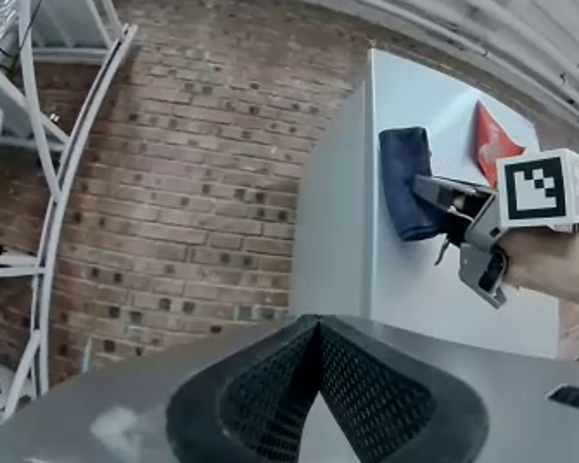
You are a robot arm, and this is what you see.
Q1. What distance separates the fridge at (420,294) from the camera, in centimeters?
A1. 34.4 cm

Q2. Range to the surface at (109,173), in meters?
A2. 0.860 m

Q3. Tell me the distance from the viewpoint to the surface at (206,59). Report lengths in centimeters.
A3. 97.2 cm

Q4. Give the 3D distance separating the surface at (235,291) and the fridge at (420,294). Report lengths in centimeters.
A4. 67.9 cm

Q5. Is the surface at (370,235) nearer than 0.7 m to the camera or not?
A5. yes

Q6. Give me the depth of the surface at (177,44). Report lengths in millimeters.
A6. 953 mm

